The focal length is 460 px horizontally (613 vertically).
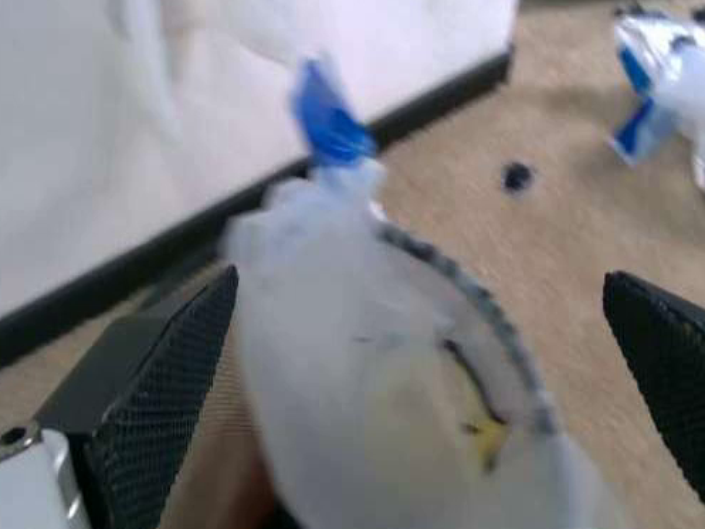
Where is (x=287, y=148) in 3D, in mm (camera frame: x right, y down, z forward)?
(-83, -112, 602)

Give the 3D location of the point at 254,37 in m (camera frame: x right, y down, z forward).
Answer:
(-0.095, -0.166, 0.461)

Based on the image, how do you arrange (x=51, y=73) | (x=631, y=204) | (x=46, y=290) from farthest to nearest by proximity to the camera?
(x=631, y=204) > (x=46, y=290) > (x=51, y=73)

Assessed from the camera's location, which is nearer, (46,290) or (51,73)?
(51,73)

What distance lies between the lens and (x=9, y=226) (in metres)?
0.464

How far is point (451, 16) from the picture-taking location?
2.160 feet

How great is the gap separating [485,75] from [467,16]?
0.107 meters

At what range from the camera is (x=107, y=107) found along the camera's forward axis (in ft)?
1.509

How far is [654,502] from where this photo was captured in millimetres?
440

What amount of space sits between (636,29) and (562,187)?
0.250m

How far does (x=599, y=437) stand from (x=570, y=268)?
18.2 cm

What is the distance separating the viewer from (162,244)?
22.48 inches

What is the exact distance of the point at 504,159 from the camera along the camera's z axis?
0.703m

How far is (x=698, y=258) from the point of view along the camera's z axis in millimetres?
593

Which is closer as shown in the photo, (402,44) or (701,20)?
(402,44)

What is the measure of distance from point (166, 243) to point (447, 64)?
0.448 m

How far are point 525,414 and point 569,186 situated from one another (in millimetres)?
522

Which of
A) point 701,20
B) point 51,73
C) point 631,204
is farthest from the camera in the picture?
point 701,20

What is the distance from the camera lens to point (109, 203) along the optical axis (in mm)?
512

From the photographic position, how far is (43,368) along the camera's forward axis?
531mm

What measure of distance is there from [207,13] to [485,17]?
1.436 ft

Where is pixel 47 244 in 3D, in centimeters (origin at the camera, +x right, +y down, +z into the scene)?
(-31.5, -1.5, 49.7)
